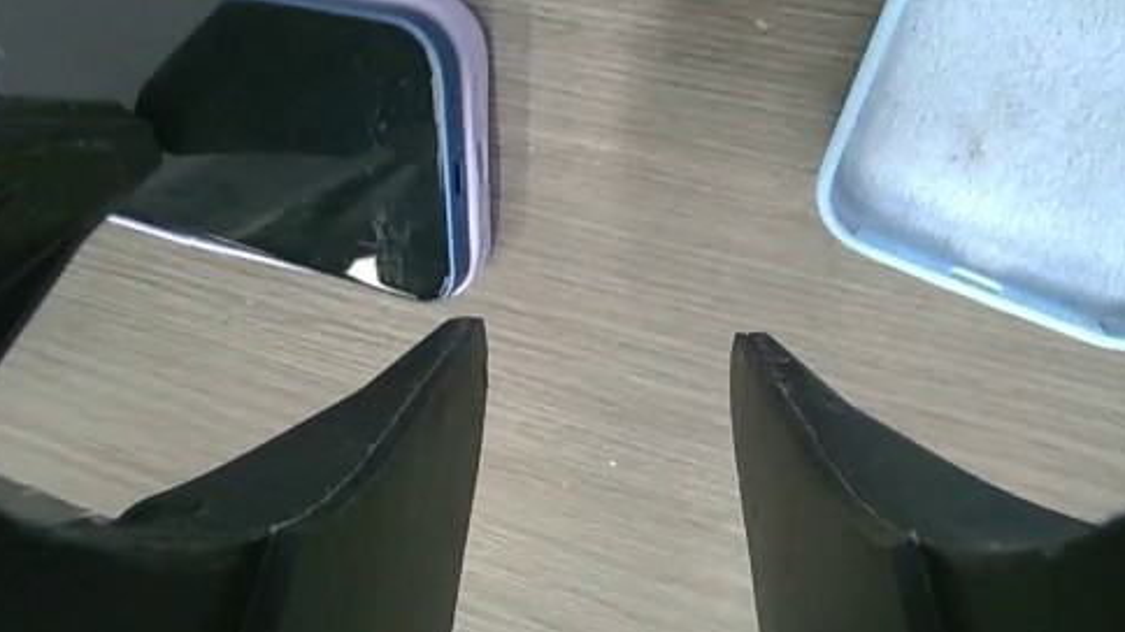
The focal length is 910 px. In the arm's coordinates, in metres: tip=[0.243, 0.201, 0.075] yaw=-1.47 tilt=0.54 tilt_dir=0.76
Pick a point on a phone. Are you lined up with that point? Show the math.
Phone: pixel (317, 101)
Going straight down, the gripper lands at: (708, 203)
Error right in the picture ≈ -0.087 m
Error up in the picture ≈ 0.019 m
Picture right, in the arm's axes = (cos(yaw), sin(yaw)) = (cos(-1.47), sin(-1.47)) = (0.101, -0.995)
Picture up, in the arm's axes = (-sin(yaw), cos(yaw)) = (0.995, 0.101)
Move = error right * picture right + error up * picture up = -0.087 * (0.101, -0.995) + 0.019 * (0.995, 0.101) = (0.010, 0.088) m
Target = tip + move = (0.243, 0.201) + (0.010, 0.088) = (0.253, 0.289) m
Length of the move = sqrt(0.010^2 + 0.088^2) = 0.089 m
Lined up (within 0.02 m)? 0.089 >= 0.02, so no
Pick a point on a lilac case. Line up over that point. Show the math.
Lilac case: pixel (449, 31)
Going straight down, the gripper lands at: (708, 203)
Error right in the picture ≈ -0.054 m
Error up in the picture ≈ 0.037 m
Picture right, in the arm's axes = (cos(yaw), sin(yaw)) = (cos(-1.47), sin(-1.47)) = (0.101, -0.995)
Picture up, in the arm's axes = (-sin(yaw), cos(yaw)) = (0.995, 0.101)
Move = error right * picture right + error up * picture up = -0.054 * (0.101, -0.995) + 0.037 * (0.995, 0.101) = (0.031, 0.057) m
Target = tip + move = (0.243, 0.201) + (0.031, 0.057) = (0.274, 0.258) m
Length of the move = sqrt(0.031^2 + 0.057^2) = 0.065 m
Lined up before the move (within 0.02 m)? 0.065 >= 0.02, so no
